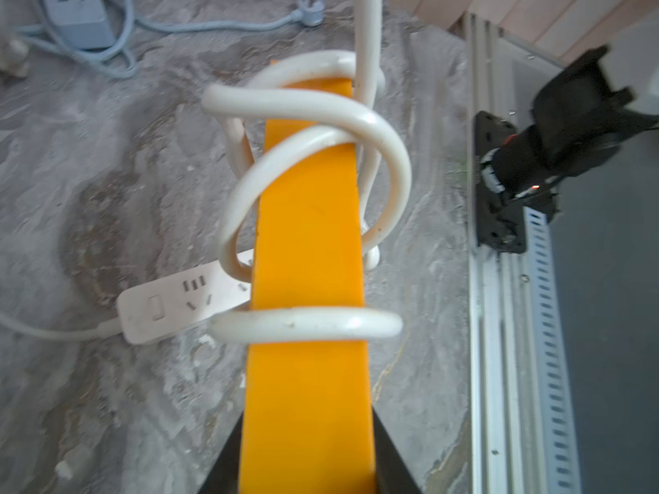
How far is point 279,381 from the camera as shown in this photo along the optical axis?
63 mm

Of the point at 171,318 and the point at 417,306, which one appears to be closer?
the point at 171,318

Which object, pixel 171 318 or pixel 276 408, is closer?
pixel 276 408

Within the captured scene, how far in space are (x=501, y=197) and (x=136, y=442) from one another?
44.8 cm

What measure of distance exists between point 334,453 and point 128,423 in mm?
211

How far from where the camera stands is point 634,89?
0.837ft

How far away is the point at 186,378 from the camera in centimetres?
20.9

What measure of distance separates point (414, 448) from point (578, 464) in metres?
0.195

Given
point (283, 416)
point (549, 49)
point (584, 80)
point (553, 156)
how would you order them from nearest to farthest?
point (283, 416) < point (584, 80) < point (553, 156) < point (549, 49)

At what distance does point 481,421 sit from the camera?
28.6 cm

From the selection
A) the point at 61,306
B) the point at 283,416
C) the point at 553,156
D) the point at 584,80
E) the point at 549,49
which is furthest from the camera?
the point at 549,49

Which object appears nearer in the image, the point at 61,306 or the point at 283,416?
the point at 283,416

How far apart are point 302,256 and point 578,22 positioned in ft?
2.297

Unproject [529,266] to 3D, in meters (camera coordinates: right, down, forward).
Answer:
(0.250, 0.024, 0.370)

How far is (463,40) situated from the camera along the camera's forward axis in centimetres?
48.0

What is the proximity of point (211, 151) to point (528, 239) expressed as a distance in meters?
0.402

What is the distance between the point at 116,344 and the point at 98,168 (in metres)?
0.145

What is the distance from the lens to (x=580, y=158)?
0.972 feet

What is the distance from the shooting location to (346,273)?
7.3 cm

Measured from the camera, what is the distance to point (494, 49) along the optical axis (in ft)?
1.636

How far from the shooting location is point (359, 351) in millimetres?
67

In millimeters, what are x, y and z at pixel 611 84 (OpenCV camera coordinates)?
(245, -133, 268)

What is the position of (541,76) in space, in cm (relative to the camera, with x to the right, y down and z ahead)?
(36.5, -27.7, 52.0)
